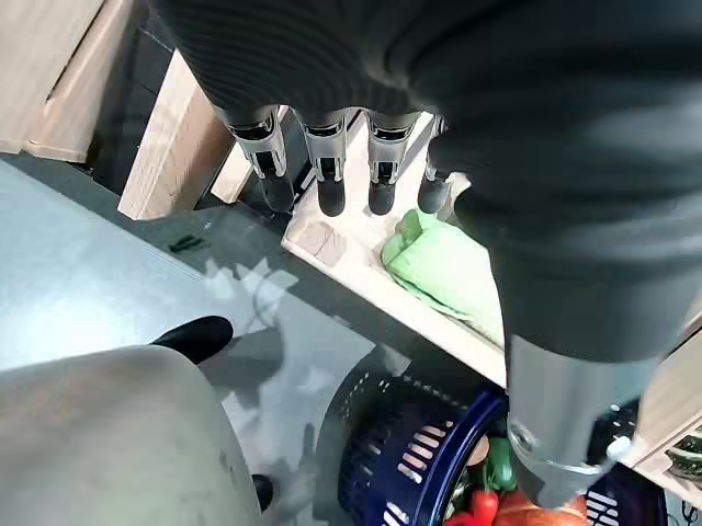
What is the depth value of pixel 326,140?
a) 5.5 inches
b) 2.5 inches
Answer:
a
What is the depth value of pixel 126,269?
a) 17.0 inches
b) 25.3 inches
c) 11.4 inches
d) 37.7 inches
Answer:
b
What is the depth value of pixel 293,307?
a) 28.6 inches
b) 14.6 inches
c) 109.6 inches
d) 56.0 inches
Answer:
a
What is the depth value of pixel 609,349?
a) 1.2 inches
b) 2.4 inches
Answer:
b
